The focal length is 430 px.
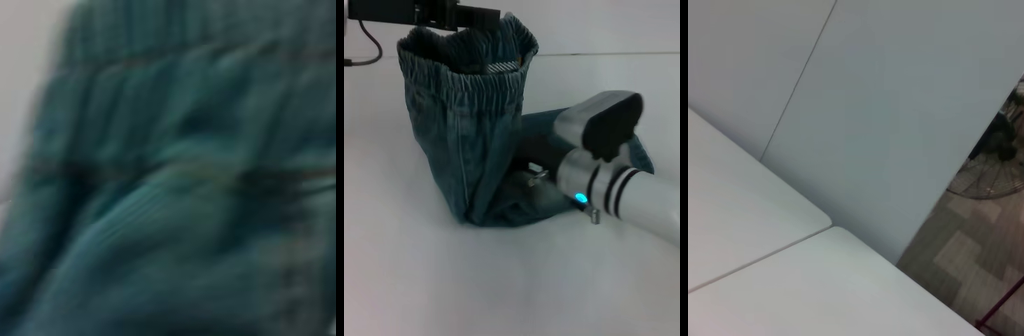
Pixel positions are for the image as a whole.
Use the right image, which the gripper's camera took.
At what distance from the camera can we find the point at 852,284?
69.2cm

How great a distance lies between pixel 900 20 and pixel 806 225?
0.428 m

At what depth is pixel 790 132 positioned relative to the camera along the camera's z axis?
0.935m

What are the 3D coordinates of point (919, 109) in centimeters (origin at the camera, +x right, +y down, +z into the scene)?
(12.2, -11.3, 83.3)

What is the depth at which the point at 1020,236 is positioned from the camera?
3699mm

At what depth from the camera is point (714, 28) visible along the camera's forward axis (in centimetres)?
97.0

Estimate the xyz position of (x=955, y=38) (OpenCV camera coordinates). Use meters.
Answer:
(0.181, -0.237, 0.792)

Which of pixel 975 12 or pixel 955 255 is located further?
pixel 955 255

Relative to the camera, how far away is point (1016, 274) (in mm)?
2866

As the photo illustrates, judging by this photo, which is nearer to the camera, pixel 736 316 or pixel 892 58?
pixel 736 316

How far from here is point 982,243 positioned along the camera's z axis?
10.161ft

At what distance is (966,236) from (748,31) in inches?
96.95

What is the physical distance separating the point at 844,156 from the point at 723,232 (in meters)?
0.332

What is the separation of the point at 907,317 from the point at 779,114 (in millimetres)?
505

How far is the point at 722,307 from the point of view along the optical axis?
0.510m

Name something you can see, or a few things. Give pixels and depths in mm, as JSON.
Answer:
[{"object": "grey partition wall", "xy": [887, 104], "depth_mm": 852}]

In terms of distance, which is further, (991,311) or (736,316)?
(991,311)

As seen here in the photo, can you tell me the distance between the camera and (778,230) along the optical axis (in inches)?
28.45
